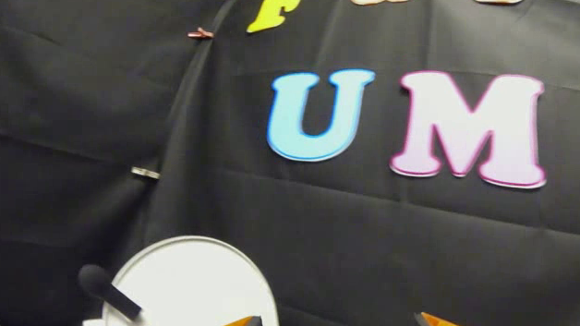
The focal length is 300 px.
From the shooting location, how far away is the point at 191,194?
1.09 meters

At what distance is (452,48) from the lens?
68.4 centimetres

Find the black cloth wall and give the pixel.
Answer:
[389,251]

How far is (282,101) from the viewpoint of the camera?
3.148 ft

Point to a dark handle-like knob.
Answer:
(107, 290)

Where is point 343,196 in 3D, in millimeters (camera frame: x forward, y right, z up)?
(735, 130, -93)

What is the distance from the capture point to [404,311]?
0.56 m

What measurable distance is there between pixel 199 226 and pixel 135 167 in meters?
0.40

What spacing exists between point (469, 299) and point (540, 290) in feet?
0.53

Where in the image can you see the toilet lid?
(195, 293)

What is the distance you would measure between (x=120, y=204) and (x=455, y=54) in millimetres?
1268

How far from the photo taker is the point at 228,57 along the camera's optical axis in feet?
4.07

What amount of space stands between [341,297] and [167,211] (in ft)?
2.59

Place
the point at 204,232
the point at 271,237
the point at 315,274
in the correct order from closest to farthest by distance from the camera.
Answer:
the point at 315,274 → the point at 271,237 → the point at 204,232

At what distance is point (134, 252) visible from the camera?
1092 millimetres

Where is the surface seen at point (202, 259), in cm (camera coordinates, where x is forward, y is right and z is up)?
(43.8, -14.1, -16.7)

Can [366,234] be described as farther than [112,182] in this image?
No

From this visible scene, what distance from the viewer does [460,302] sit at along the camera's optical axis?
19.44 inches

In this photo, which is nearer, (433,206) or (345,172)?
(433,206)

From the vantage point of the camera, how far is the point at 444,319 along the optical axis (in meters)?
0.50
